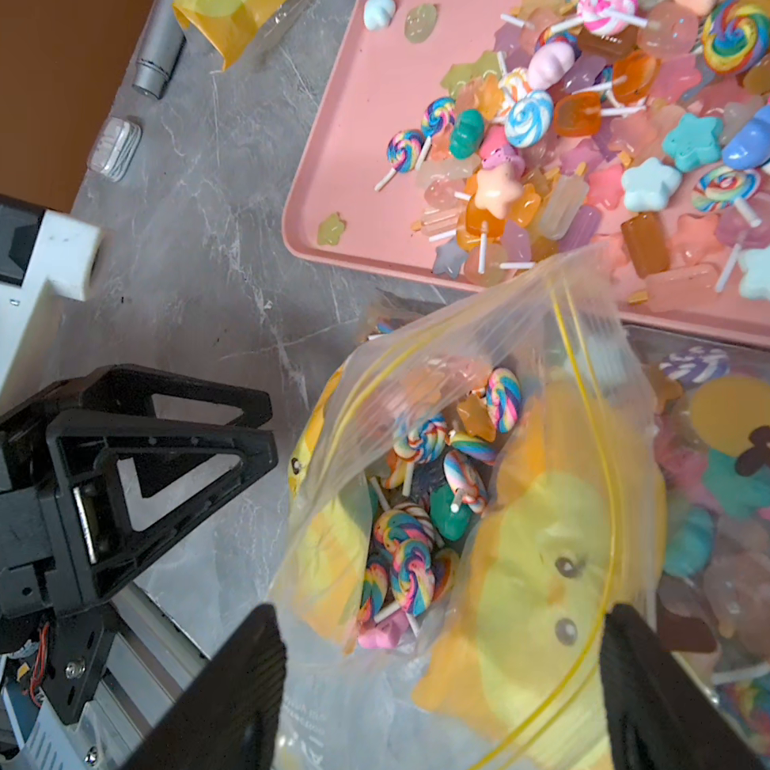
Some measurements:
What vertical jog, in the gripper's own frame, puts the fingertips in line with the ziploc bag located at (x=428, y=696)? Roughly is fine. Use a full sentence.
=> The TCP, moving up or down in the gripper's own frame to center on the ziploc bag located at (x=428, y=696), needs to go 5 inches down.
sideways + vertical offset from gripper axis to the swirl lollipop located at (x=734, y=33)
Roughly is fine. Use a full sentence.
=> To line the gripper up with the swirl lollipop located at (x=734, y=33) in its own frame, it should move 5 inches to the right and 4 inches up.
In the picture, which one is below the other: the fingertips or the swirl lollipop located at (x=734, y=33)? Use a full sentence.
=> The fingertips appear below the swirl lollipop located at (x=734, y=33) in the picture.
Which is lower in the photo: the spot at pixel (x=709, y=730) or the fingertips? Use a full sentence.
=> In the photo, the spot at pixel (x=709, y=730) appears lower than the fingertips.
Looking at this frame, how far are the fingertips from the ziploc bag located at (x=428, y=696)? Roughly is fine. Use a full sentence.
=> The straight-line distance between the gripper tips and the ziploc bag located at (x=428, y=696) is 5 inches.
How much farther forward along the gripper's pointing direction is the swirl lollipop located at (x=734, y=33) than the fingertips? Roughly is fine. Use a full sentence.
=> Along the gripper's pointing direction, the swirl lollipop located at (x=734, y=33) lies ahead of the fingertips by 7 inches.
